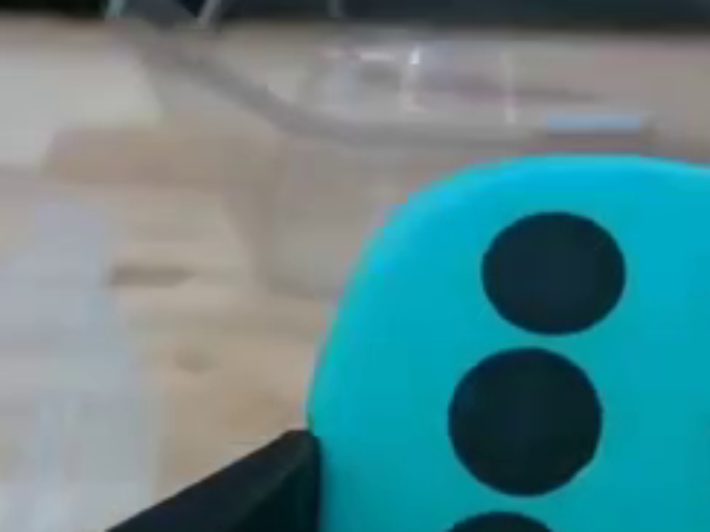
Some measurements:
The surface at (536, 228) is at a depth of 110 mm.
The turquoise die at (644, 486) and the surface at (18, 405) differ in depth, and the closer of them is the turquoise die at (644, 486).
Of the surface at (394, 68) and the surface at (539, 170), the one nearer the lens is the surface at (539, 170).
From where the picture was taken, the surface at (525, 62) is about 405 mm away.
